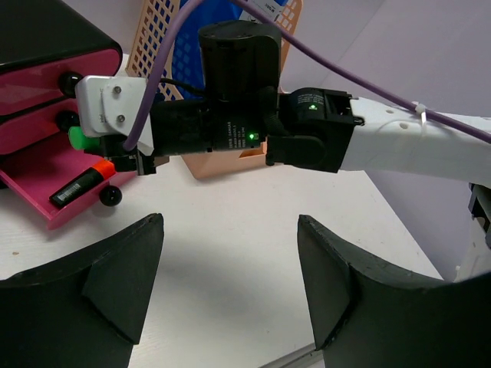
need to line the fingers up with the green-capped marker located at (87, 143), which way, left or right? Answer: left
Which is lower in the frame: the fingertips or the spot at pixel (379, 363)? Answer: the spot at pixel (379, 363)
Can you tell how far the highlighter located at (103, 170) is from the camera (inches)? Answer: 17.2
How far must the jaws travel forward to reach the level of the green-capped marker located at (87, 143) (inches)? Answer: 4.4
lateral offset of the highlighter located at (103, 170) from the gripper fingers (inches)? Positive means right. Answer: -7.7
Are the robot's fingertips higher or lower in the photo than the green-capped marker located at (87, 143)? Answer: lower
